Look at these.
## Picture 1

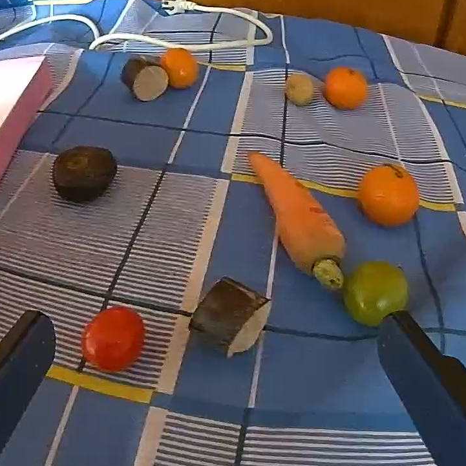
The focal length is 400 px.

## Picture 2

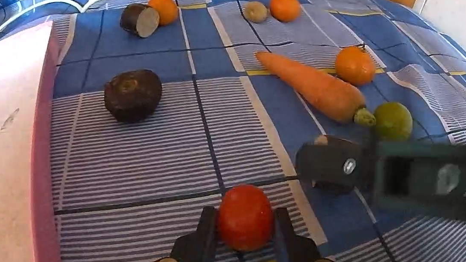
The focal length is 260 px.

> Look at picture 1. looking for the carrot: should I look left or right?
right
